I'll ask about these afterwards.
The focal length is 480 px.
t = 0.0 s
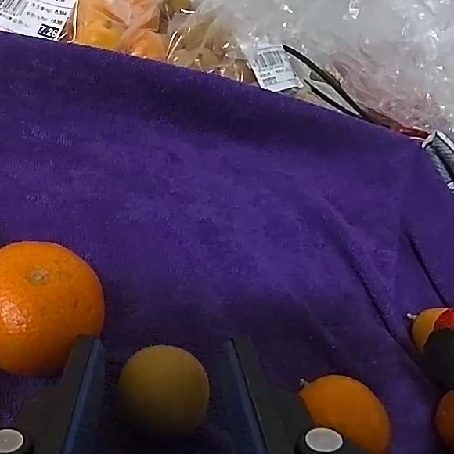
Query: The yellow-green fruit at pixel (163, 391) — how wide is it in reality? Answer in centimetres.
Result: 2.6
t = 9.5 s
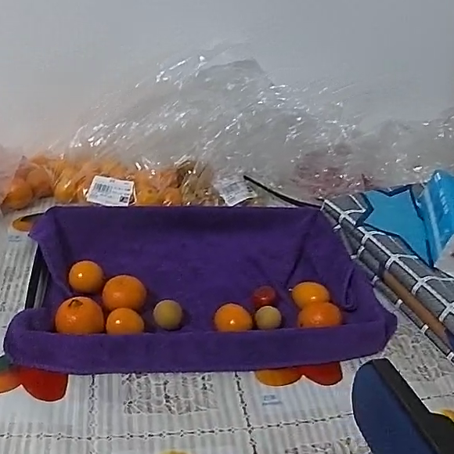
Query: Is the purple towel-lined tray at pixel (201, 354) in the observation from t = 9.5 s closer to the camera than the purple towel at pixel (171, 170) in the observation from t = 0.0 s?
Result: no
